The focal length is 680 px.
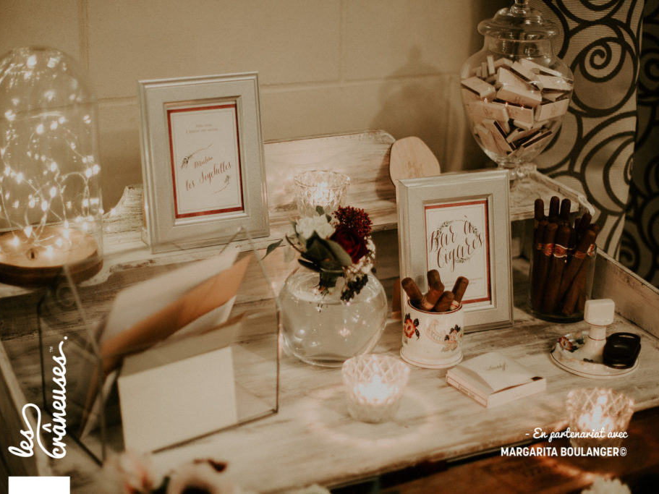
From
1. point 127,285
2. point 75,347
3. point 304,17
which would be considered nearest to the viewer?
point 75,347

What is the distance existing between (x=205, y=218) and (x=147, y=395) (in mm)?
355

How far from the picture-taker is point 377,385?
103cm

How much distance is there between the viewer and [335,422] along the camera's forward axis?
1.05 meters

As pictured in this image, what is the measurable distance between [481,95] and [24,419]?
39.0 inches

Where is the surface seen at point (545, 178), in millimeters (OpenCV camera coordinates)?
(479, -152, 1515)

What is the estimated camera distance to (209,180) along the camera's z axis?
117cm

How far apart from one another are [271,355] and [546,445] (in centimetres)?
49

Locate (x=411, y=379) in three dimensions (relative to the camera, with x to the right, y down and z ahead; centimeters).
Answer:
(14, 23, 116)

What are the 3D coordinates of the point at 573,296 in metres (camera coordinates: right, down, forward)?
(0.48, 0.10, 1.35)

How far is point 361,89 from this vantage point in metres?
1.49

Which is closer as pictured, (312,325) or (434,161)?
(312,325)

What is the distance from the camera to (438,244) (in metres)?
1.27

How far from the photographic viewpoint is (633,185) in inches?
71.4

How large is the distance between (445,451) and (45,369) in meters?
0.62

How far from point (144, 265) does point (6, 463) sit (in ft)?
1.22

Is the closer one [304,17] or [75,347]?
[75,347]

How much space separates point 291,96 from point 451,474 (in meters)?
0.81

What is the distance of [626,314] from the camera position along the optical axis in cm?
139

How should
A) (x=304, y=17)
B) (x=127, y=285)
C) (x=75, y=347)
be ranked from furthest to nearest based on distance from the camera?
(x=304, y=17) > (x=127, y=285) > (x=75, y=347)

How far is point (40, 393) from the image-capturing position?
1.08 metres

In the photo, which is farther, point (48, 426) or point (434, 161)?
point (434, 161)

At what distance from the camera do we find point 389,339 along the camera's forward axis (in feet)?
4.25
